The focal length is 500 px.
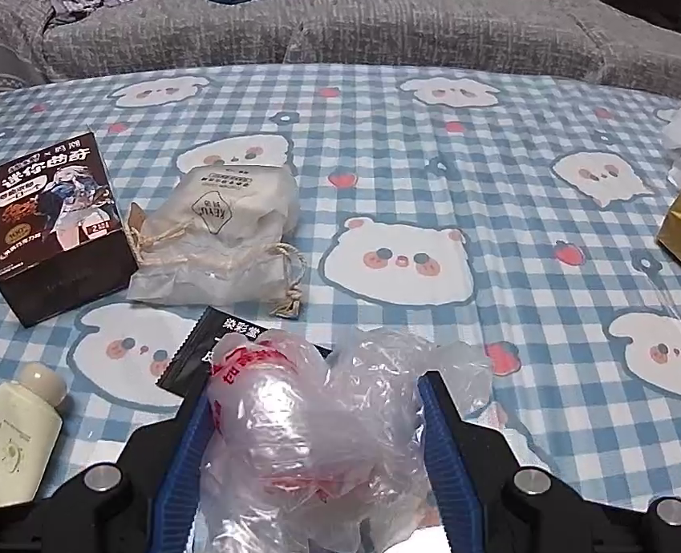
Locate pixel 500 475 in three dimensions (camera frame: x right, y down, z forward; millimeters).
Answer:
(27, 34, 76)

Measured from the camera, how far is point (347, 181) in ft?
1.27

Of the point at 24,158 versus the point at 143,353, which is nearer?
the point at 143,353

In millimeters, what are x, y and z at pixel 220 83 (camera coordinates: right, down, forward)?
(-135, -219, 520)

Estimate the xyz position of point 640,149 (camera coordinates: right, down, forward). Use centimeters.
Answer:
(32.4, -13.4, 45.0)

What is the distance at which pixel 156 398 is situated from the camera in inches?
9.80

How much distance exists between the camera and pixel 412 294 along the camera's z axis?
306 mm

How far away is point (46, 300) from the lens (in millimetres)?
270

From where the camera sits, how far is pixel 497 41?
901mm

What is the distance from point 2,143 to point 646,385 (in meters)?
0.64

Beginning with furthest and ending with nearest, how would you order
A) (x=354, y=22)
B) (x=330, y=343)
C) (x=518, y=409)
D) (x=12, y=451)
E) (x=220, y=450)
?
(x=354, y=22)
(x=330, y=343)
(x=518, y=409)
(x=12, y=451)
(x=220, y=450)

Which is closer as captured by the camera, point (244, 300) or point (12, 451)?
point (12, 451)

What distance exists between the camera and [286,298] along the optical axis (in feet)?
0.94

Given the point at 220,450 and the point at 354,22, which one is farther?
the point at 354,22

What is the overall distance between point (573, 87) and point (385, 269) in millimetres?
421

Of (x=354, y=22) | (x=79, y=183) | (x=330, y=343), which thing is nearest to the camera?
(x=330, y=343)

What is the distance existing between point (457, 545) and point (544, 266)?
0.937 feet

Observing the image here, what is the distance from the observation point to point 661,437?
230mm

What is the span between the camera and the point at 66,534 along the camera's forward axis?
5.5 cm

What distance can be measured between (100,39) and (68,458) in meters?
0.98

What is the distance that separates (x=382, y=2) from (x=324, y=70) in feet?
1.70

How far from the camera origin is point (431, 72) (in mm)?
545

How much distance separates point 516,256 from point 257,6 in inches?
34.29
